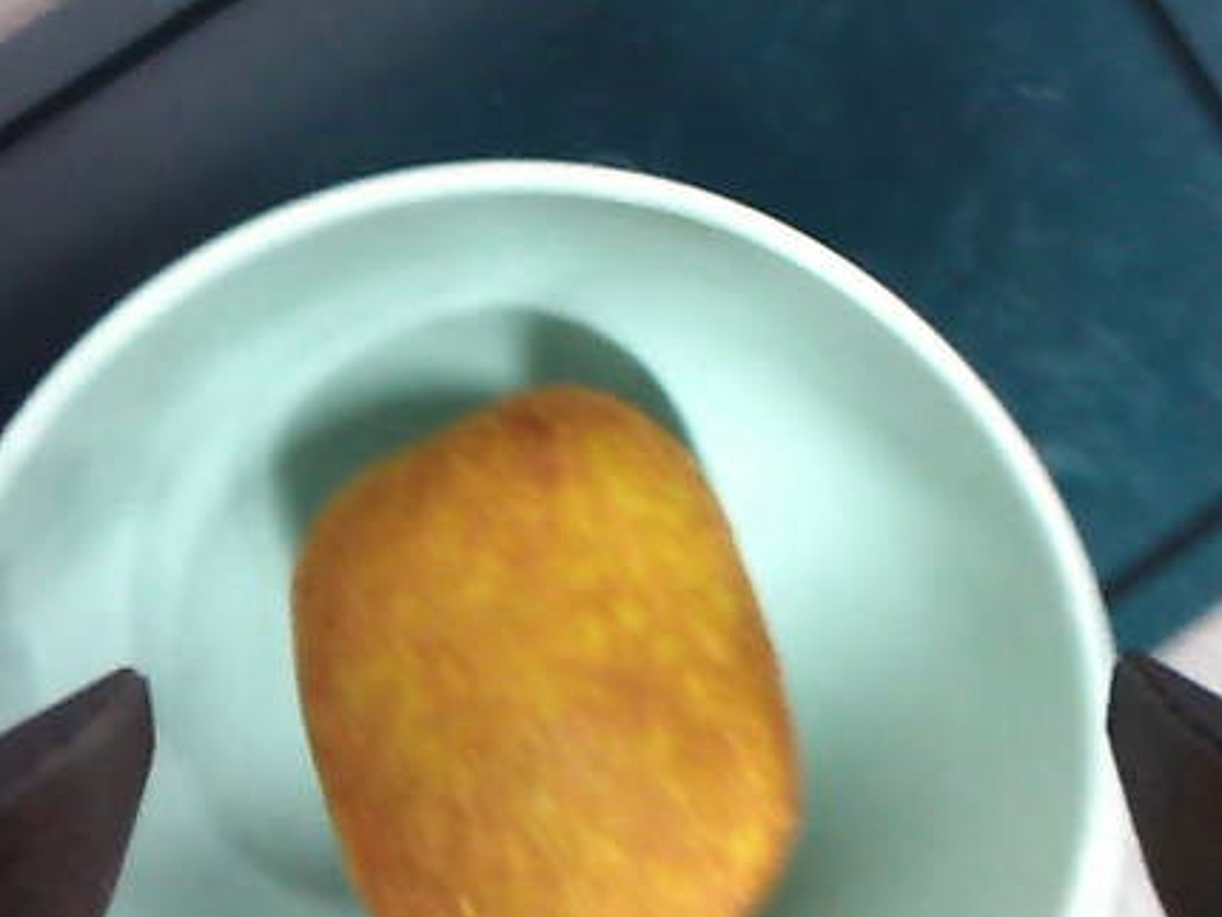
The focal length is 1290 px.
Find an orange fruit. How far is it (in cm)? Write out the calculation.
Pixel: (548, 724)
Opposite edges: (322, 779), (766, 632)
Size in pixels = sqrt((766 - 322)^2 + (779 - 632)^2) = 468 px
Physical size: about 5.5 cm
Depth = focal length * physical size / size in pixels = 1290 * 5.5 / 468 = 15.2 cm
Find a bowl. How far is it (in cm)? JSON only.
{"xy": [132, 519], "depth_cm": 16.6}
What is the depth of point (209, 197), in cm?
18.6
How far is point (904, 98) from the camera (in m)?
0.193
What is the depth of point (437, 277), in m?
0.171
